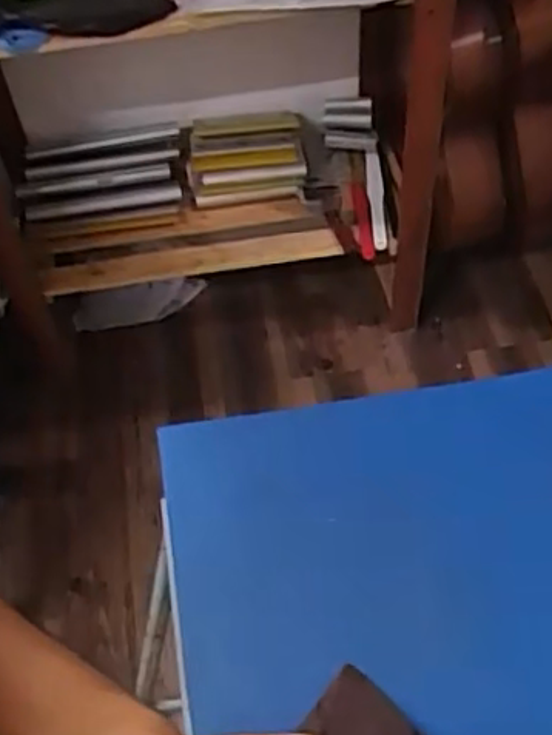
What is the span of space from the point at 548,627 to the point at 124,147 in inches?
54.01

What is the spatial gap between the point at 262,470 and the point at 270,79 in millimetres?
1192

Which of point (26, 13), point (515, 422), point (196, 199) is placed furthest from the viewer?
point (196, 199)

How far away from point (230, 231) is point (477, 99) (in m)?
0.551

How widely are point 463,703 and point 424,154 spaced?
44.74 inches

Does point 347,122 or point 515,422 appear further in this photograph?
point 347,122

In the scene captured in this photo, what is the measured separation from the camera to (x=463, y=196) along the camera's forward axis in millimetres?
1768

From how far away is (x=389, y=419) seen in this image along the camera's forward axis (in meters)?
0.852

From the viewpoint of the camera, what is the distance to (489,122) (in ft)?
5.196

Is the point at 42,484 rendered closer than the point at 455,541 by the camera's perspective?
No

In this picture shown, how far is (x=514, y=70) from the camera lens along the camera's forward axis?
1455 mm

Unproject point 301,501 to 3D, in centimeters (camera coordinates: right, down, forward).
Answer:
(2.5, 13.4, 87.9)

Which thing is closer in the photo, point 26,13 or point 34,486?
point 26,13

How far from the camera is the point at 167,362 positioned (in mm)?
2067

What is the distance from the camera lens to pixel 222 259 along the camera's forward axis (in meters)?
1.781

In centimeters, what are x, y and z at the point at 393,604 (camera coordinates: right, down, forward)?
(11.5, 23.2, 86.4)

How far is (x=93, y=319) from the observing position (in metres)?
2.039

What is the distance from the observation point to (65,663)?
1.107 feet

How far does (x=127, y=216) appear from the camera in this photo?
1.824 m

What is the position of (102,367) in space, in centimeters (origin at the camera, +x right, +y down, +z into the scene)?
(-41.2, 0.0, 207.7)

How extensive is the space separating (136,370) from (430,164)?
2.698 feet

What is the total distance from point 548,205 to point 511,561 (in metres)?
1.025

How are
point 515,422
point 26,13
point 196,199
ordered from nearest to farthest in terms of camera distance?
1. point 515,422
2. point 26,13
3. point 196,199
